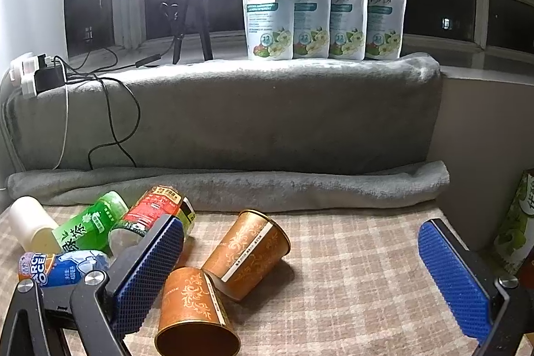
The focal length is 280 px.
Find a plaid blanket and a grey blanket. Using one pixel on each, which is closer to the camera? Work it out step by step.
Plaid blanket: at (355, 345), depth: about 20.9 cm
Grey blanket: at (211, 189), depth: about 38.7 cm
Depths: 20.9 < 38.7
Closer: plaid blanket
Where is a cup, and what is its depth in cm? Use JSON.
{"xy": [255, 243], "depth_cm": 26.7}
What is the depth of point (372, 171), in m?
0.44
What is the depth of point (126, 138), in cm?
38.7
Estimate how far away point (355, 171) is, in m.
0.44
